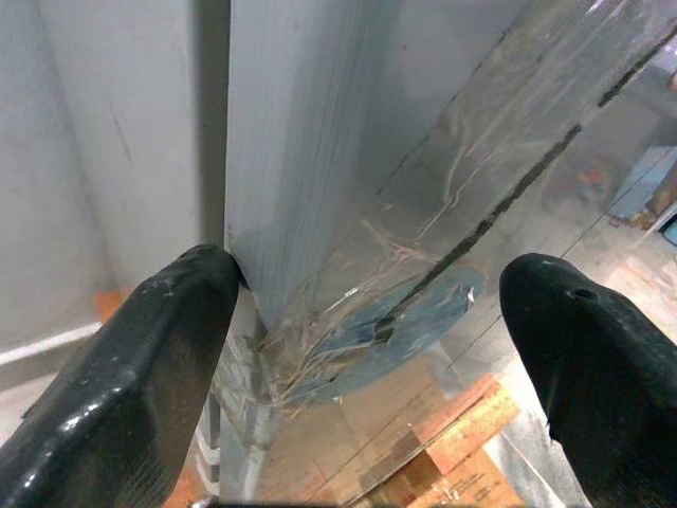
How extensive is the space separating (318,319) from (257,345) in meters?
0.022

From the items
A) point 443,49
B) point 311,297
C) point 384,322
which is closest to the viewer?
point 443,49

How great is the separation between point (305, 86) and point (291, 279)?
0.119ft

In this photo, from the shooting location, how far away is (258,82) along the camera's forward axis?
0.237 ft

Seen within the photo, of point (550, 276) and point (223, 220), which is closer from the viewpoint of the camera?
point (550, 276)

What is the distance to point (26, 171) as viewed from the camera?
514mm

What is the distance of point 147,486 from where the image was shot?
64 millimetres

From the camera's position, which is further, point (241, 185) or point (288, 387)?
point (288, 387)

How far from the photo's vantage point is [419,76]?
0.066 metres

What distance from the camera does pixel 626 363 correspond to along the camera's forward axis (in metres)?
0.062

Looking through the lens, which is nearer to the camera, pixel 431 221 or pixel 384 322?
pixel 431 221

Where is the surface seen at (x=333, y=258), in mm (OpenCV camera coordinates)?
(-1, 1, 81)

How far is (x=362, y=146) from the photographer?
69 millimetres

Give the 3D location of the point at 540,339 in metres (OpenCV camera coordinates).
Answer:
(0.039, 0.017, 0.084)

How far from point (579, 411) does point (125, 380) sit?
0.071 metres

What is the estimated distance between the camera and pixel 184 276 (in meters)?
0.079

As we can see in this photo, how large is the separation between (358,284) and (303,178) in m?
0.029

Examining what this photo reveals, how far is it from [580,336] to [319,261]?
1.86 inches

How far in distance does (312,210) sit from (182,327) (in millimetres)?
29

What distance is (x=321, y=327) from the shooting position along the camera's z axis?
96mm

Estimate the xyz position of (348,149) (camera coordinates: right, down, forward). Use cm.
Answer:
(0.1, -1.7, 6.8)

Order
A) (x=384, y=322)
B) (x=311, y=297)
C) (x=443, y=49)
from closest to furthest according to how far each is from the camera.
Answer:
(x=443, y=49) < (x=311, y=297) < (x=384, y=322)

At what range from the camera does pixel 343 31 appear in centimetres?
5.8
